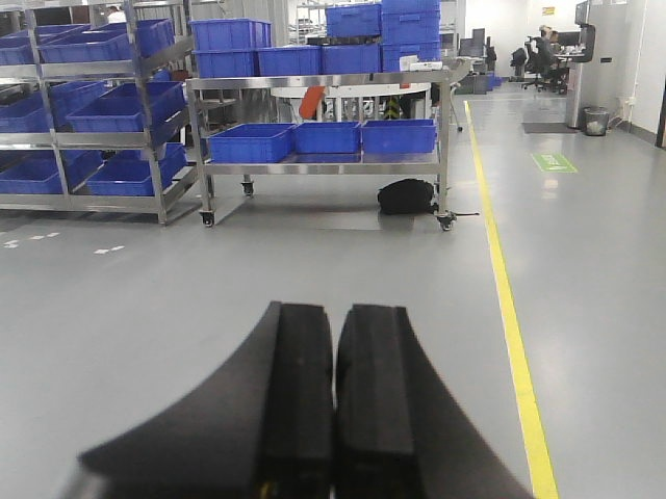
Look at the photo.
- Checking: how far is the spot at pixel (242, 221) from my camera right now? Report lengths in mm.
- 3083 mm.
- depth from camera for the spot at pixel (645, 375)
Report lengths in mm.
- 1558 mm.
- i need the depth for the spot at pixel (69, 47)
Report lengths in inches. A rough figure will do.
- 113 in.
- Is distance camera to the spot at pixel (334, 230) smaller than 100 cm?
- No.
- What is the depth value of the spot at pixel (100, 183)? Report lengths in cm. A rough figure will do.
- 309 cm.
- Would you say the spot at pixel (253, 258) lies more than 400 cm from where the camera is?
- No.
